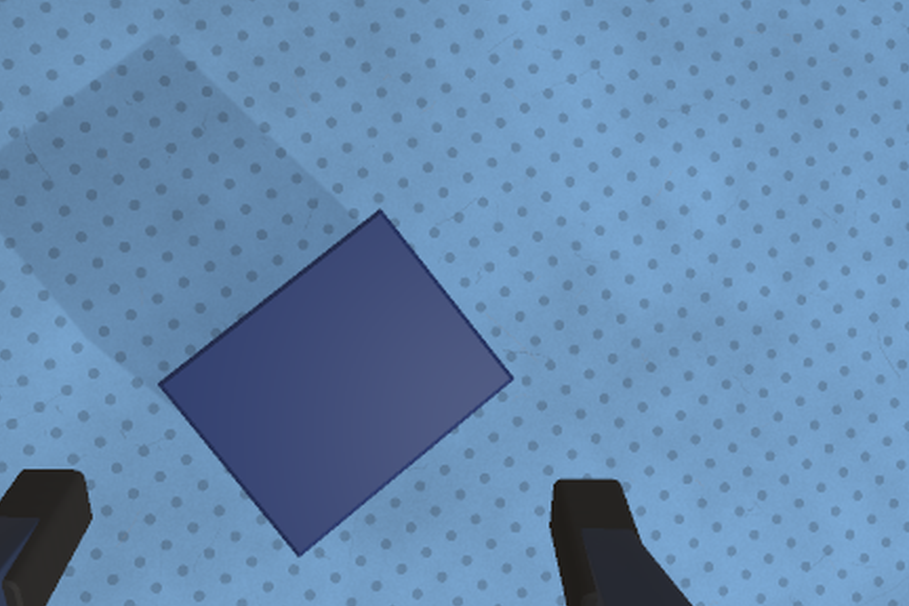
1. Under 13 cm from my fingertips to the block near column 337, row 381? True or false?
True
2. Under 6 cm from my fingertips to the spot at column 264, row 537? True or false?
False
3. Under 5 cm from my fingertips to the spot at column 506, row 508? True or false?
False
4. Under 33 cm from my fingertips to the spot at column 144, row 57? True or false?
True
